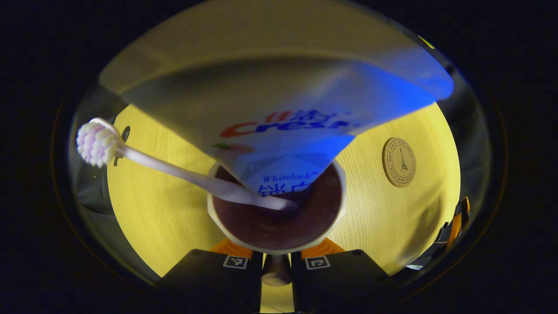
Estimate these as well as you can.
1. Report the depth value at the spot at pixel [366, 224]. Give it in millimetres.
146 millimetres
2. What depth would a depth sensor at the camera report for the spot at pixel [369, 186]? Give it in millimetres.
157 millimetres
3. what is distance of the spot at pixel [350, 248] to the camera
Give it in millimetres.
138 millimetres
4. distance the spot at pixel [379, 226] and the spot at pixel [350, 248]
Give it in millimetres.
58 millimetres
